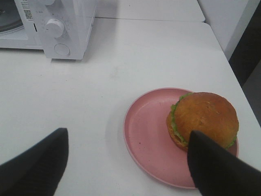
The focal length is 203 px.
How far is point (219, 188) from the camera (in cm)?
8.8
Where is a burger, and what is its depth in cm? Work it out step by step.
Location: (204, 118)
Opposite edges: (166, 123), (237, 120)
Apparent span = √((237 − 166)² + (123 − 120)²) = 71 px
Real span ≈ 11.7 cm
Distance from the camera = focal length × real span ÷ apparent span = 203 × 11.7 ÷ 71 = 33.5 cm
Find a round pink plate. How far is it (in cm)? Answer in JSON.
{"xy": [151, 135], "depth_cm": 38.8}
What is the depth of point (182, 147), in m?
0.36
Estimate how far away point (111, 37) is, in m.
0.61
